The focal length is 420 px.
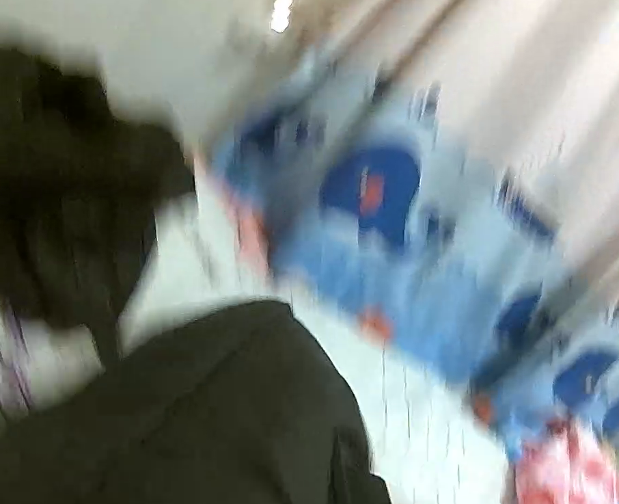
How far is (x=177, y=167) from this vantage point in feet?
1.787

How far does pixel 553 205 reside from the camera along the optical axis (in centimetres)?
87.0

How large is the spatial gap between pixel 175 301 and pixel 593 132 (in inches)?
38.34

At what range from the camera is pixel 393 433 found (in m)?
0.693

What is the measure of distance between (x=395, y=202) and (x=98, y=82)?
0.604 meters

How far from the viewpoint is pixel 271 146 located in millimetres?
890

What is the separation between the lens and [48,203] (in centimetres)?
41.6

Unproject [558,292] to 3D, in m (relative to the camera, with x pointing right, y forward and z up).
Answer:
(0.667, 0.989, -0.079)

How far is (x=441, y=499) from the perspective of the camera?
640 millimetres

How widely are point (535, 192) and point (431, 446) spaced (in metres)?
0.603

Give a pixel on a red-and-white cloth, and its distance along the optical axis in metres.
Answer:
[570, 482], 0.756 metres

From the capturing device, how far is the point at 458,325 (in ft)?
3.152

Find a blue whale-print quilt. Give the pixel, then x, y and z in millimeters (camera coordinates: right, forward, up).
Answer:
(407, 236), at (209, 890, 38)

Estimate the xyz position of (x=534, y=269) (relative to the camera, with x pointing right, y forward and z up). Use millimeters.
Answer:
(546, 926, -22)

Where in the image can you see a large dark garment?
(167,454)

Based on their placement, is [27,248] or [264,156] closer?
[27,248]

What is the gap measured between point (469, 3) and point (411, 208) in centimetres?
47.6

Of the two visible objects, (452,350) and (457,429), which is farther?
(452,350)

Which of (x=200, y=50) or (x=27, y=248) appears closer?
(x=27, y=248)

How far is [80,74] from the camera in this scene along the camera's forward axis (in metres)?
0.486
